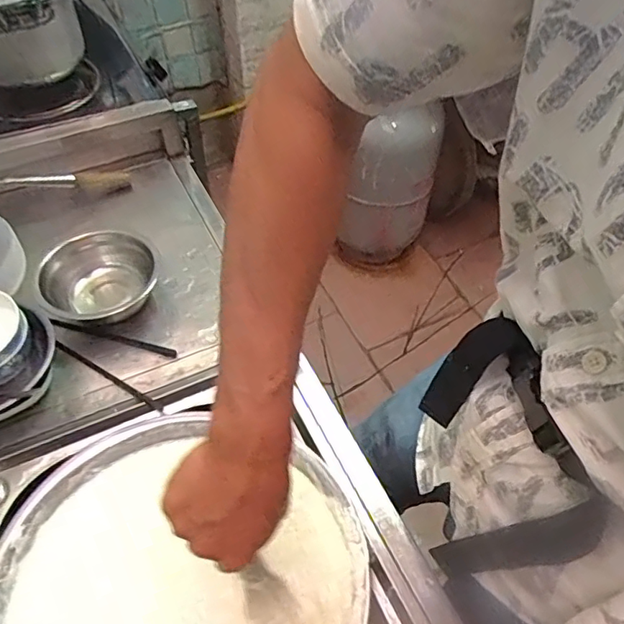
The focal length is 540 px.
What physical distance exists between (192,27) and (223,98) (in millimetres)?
287

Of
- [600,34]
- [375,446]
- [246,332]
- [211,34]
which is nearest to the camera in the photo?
[600,34]

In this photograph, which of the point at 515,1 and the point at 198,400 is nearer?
the point at 515,1

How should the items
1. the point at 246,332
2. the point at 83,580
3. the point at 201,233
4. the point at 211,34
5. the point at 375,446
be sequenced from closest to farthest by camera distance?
the point at 246,332, the point at 83,580, the point at 375,446, the point at 201,233, the point at 211,34

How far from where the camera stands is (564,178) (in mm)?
283

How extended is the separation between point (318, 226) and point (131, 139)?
634 mm

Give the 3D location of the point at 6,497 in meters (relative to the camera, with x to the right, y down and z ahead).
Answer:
(-0.331, 0.204, 0.584)

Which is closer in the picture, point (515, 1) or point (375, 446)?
point (515, 1)

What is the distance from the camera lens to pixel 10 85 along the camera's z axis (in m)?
0.934

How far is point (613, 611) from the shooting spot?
0.319 metres

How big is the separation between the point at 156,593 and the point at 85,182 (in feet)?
1.954

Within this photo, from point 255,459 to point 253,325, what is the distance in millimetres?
91

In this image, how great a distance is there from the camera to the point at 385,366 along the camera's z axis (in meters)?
1.590

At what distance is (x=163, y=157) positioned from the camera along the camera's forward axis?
3.054 feet

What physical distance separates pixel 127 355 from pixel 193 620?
1.053 ft

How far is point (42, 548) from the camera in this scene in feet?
1.787

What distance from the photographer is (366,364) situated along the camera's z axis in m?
1.584

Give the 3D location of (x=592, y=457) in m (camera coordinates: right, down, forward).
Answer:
(0.158, 0.083, 0.288)

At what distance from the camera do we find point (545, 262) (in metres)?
0.329

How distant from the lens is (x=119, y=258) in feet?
2.581

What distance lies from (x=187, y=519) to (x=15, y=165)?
672mm

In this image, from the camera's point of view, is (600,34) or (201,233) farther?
(201,233)

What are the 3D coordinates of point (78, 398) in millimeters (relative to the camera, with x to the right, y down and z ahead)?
(-276, 107, 648)
